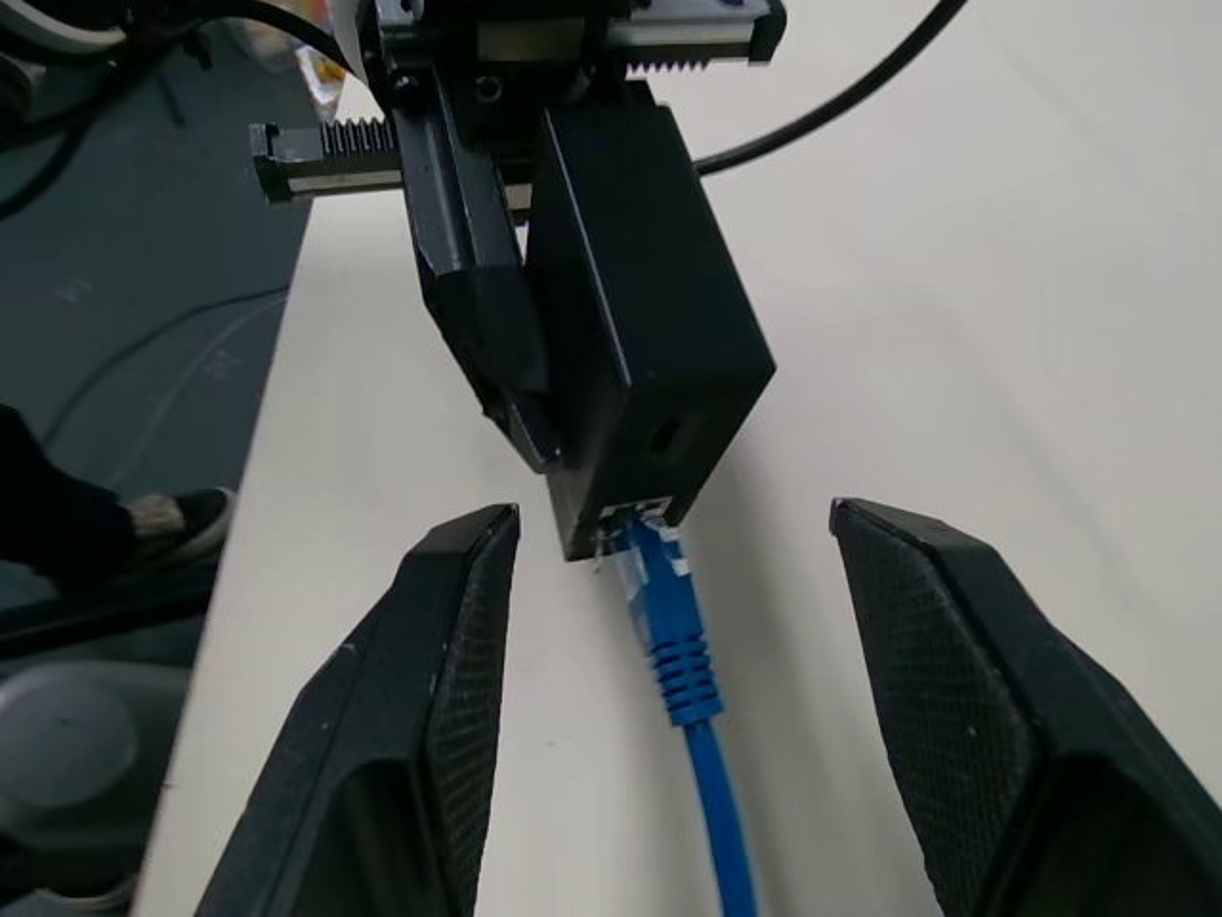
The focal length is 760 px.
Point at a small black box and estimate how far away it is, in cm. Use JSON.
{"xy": [659, 354], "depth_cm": 9.7}
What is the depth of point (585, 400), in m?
0.108
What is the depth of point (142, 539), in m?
0.921
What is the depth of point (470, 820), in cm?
7.2
